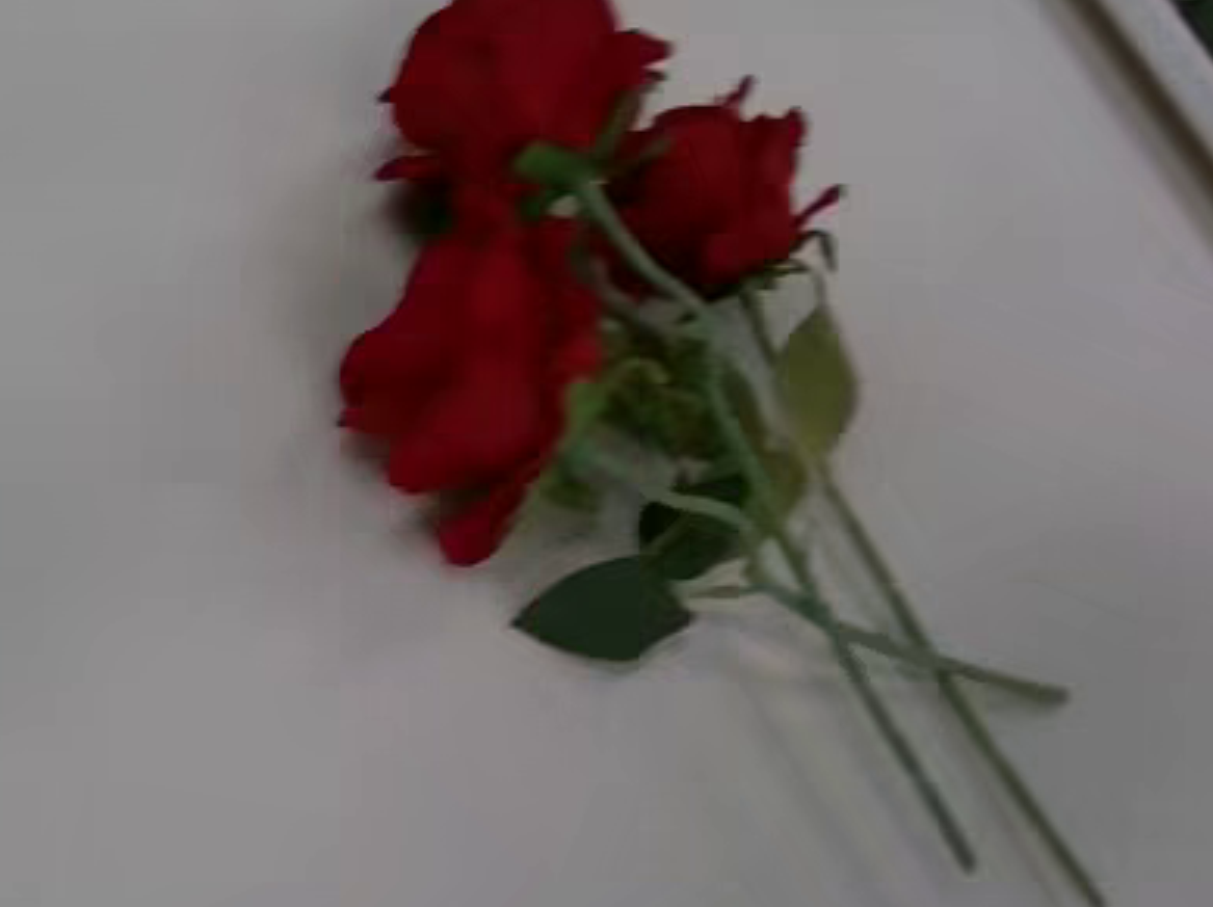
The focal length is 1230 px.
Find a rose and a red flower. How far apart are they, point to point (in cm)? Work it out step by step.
Rose: at (715, 194), depth: about 39.9 cm
Red flower: at (475, 369), depth: about 31.2 cm
Offset across the image: about 10.2 cm
Depth offset = 39.9 - 31.2 = 8.7 cm
Distance = sqrt(offset across the image^2 + depth offset^2) = sqrt(10.2^2 + 8.7^2) = 13.4 cm
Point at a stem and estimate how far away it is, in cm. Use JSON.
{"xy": [584, 194], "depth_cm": 37.5}
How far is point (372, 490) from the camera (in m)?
0.36
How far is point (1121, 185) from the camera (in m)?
0.66
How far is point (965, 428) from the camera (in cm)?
50.5
